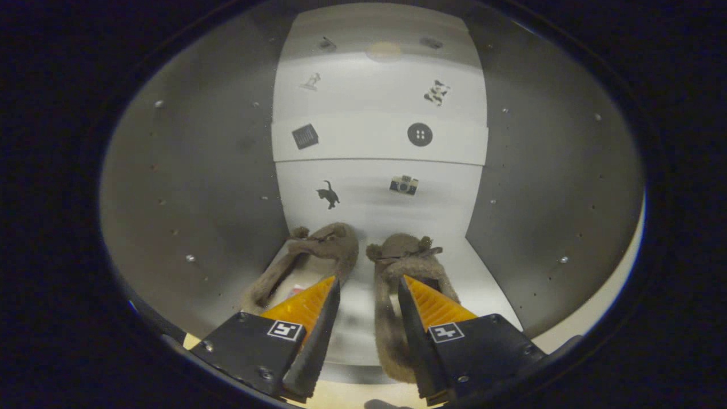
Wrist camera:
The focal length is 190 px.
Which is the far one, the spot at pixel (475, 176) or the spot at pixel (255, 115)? The spot at pixel (475, 176)
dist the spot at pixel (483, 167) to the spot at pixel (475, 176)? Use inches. Around 0.9 in
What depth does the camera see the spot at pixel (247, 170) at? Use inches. Around 8.6 in
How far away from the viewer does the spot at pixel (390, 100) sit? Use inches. Around 9.7 in
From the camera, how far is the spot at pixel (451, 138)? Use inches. Around 10.3 in
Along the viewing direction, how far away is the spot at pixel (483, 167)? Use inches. Around 10.8 in
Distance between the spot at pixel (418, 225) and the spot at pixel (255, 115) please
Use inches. Around 13.5 in
